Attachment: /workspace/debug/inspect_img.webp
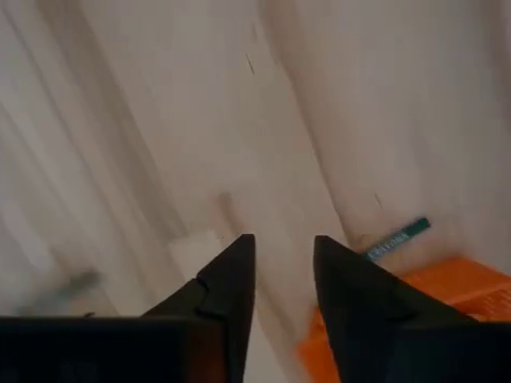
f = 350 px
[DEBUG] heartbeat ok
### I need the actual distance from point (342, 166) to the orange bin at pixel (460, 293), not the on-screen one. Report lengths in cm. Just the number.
11.4

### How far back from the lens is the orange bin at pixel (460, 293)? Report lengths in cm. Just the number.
21.8

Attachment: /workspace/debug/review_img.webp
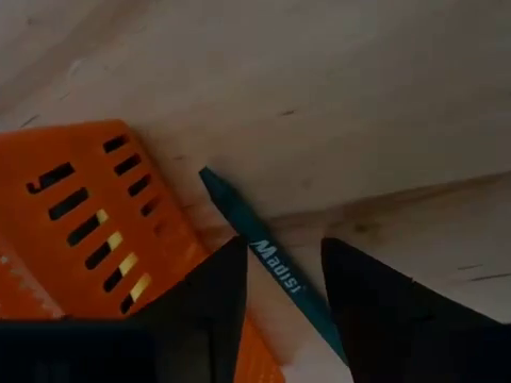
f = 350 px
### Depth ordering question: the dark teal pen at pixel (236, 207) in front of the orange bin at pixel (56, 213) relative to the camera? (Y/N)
N.

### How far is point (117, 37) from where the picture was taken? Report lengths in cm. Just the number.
9.4

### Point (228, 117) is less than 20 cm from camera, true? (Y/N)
Y.

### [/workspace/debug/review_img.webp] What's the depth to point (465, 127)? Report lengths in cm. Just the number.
7.7

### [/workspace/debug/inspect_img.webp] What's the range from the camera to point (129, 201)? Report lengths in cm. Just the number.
27.1

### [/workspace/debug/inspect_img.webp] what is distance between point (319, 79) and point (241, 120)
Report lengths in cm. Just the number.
6.1

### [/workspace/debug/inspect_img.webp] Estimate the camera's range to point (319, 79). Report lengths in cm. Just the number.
23.7

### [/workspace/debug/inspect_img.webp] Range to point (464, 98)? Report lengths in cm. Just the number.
23.5

